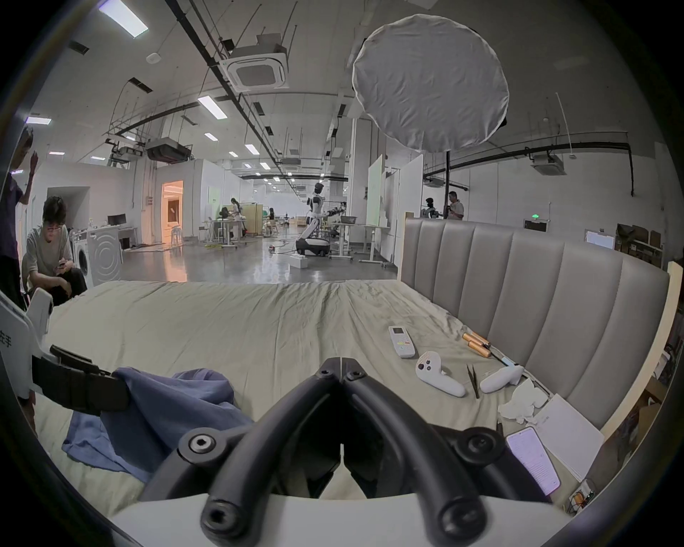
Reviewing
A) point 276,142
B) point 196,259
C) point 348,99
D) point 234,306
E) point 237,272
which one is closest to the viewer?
point 234,306

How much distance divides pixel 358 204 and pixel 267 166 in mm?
3848

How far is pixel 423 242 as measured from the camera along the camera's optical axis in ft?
2.76

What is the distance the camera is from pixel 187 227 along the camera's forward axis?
537.8 cm

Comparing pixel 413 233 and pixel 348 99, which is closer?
pixel 413 233

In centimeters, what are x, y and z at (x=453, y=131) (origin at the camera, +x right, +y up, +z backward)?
(59.0, 75.2, -79.1)

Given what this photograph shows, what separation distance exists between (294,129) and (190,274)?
20.095 feet

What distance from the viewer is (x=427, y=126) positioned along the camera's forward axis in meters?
0.84

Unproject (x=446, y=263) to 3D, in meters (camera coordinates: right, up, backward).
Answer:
(0.393, 0.040, -0.697)

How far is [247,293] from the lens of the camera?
80.5 cm

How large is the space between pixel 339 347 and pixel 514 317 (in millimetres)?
484

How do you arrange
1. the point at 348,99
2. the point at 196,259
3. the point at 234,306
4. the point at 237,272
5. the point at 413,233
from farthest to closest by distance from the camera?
the point at 348,99 → the point at 196,259 → the point at 237,272 → the point at 413,233 → the point at 234,306

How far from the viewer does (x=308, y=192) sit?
6.54 m

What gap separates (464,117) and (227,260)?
4182 mm

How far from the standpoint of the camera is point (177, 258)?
366.4cm

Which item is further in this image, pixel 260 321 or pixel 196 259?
pixel 196 259

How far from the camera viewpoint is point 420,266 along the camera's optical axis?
2.864ft

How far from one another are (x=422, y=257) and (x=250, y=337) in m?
0.75

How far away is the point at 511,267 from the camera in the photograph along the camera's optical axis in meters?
0.42

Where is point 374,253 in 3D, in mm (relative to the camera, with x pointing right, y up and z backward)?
(755, 482, -4621)

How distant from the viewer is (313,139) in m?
6.29

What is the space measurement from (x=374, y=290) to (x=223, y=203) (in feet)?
23.73
